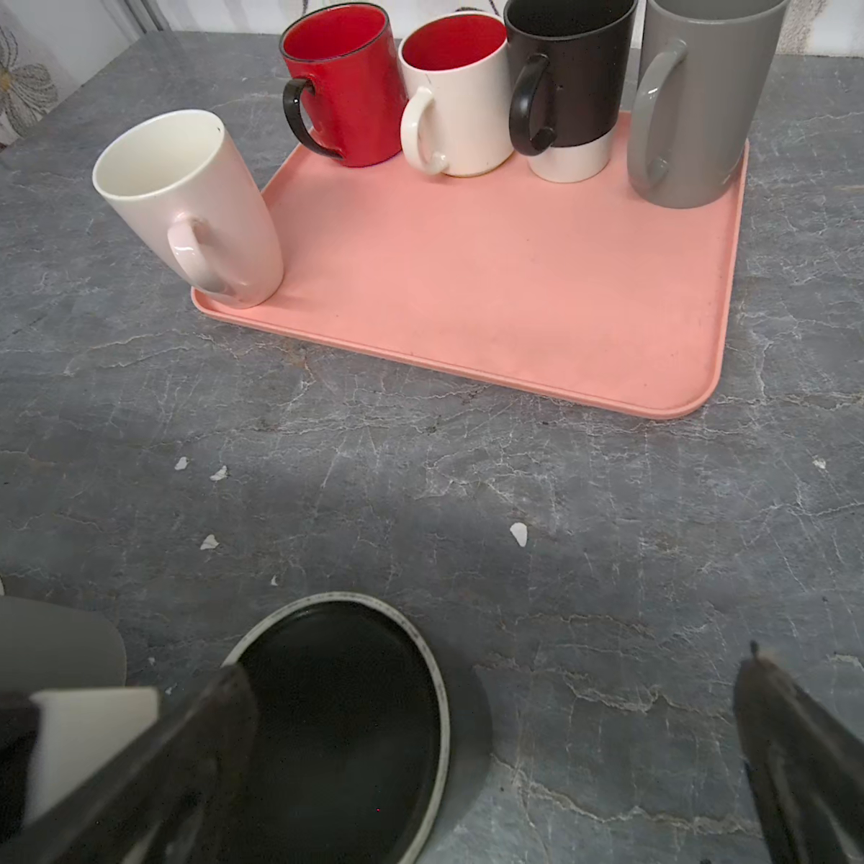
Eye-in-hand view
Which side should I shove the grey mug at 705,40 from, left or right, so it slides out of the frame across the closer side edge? left
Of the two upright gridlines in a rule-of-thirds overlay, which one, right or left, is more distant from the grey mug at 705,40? left
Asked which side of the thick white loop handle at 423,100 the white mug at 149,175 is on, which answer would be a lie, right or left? right
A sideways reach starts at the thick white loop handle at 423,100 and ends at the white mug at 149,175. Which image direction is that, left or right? left
